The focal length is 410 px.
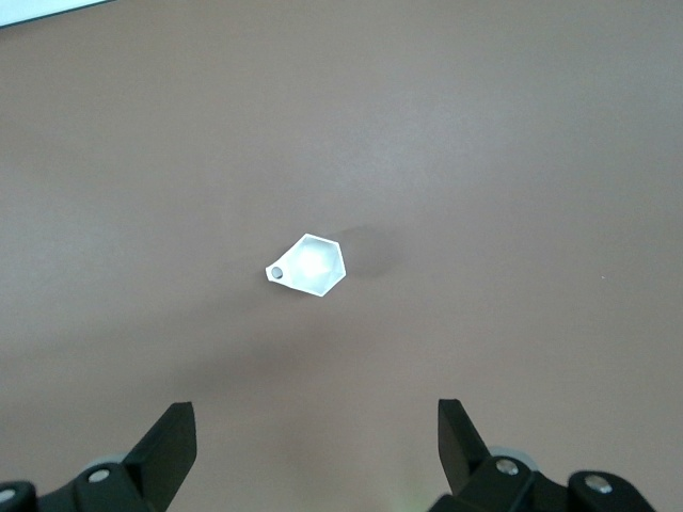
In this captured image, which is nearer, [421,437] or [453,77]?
[453,77]

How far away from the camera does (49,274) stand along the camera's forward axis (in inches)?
26.14

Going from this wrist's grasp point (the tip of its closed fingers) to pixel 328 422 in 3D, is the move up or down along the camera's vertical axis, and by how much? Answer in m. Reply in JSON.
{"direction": "down", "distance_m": 0.216}

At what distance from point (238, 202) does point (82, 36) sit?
337 mm

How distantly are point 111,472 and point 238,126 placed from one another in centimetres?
59.2

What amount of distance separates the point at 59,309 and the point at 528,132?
799 millimetres

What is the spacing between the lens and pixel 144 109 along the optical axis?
0.628 m

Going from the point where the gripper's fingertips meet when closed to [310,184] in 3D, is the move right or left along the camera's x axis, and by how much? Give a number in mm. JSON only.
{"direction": "left", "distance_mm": 42}

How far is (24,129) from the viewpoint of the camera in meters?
0.635

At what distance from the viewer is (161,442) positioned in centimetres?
12.3

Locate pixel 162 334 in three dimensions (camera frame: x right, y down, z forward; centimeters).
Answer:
(-29.8, 12.6, 67.4)

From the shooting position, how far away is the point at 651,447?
0.680 metres

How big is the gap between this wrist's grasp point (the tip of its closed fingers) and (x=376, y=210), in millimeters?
503

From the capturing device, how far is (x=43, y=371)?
68.4 cm

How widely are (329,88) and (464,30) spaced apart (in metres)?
0.218

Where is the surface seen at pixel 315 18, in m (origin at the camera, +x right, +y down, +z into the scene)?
(-0.043, -0.355, 0.608)

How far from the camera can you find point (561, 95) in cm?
61.7

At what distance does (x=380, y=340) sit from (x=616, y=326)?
379mm

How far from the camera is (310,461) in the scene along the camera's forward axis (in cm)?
69.8

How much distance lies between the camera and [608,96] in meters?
0.616

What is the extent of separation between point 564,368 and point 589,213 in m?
0.252

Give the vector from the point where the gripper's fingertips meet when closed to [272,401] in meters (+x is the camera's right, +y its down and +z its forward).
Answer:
(-0.108, 0.180, 0.521)

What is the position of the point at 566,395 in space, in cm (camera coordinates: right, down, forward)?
(36.4, 22.6, 67.2)

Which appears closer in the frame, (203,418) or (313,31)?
(313,31)
